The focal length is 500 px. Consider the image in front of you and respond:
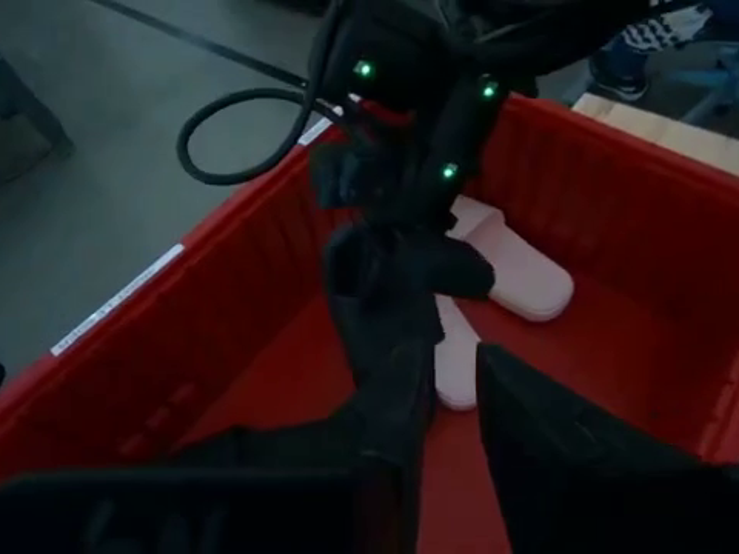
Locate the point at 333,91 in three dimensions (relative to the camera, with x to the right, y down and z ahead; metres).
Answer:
(-0.021, -0.112, 0.304)

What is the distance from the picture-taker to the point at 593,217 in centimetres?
53.7

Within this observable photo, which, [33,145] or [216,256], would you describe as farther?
[33,145]

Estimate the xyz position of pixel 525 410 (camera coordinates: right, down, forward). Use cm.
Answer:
(2.3, 1.9, 7.1)

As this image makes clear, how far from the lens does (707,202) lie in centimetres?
43.1

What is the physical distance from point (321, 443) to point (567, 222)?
0.564 meters

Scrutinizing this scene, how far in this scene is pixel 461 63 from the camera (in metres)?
0.306

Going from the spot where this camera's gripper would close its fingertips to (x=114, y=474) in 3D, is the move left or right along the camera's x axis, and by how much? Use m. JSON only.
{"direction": "left", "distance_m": 0.036}

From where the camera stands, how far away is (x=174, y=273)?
1.441ft

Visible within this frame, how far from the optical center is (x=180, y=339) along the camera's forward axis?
0.484m

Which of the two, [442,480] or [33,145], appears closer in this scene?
[442,480]

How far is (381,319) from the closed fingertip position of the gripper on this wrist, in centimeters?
22.4

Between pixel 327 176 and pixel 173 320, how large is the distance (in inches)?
8.54

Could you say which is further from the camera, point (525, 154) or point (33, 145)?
point (33, 145)

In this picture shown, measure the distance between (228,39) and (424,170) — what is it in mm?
3044

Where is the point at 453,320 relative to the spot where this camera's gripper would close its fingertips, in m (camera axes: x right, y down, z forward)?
(0.079, 0.030, 0.460)

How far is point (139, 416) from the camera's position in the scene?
492mm

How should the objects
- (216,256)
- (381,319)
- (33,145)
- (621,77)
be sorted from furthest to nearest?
(33,145) → (621,77) → (216,256) → (381,319)

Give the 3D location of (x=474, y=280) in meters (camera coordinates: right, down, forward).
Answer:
(0.071, 0.003, 0.331)

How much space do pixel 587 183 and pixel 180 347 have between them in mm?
443

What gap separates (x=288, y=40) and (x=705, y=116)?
2.160 meters

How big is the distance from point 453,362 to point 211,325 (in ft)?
0.835

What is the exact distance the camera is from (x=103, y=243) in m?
2.089

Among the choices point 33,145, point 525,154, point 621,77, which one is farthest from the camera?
point 33,145

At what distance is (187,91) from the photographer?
8.787ft

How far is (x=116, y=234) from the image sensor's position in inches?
83.09

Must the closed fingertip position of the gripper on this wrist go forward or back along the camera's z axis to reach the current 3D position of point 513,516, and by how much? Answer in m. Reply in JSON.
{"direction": "back", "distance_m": 0.030}
